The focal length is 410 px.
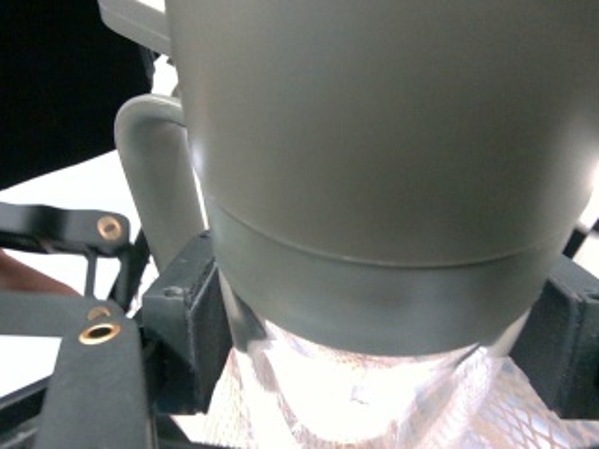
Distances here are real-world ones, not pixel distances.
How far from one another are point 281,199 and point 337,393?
0.04m

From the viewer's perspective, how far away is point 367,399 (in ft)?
0.23

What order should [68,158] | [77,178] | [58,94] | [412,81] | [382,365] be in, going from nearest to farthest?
1. [412,81]
2. [382,365]
3. [77,178]
4. [58,94]
5. [68,158]

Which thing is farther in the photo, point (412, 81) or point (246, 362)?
point (246, 362)

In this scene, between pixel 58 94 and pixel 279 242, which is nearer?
pixel 279 242

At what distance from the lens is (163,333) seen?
0.232 ft

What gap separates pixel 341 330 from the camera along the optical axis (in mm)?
59

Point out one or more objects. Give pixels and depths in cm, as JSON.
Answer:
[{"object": "handle", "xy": [148, 176], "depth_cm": 9.1}]

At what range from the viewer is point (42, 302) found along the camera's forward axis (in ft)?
0.31

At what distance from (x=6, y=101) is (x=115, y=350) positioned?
1.14 m

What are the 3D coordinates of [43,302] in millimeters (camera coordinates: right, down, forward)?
(-58, 18, 95)

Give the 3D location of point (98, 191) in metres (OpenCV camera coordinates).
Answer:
(-0.204, -0.033, 0.426)

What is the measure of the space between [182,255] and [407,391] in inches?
1.99

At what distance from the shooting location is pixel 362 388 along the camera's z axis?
6.7 centimetres

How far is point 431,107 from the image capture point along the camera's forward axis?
39mm

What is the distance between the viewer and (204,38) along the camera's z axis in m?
0.04

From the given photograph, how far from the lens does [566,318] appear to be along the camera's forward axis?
7.0 cm
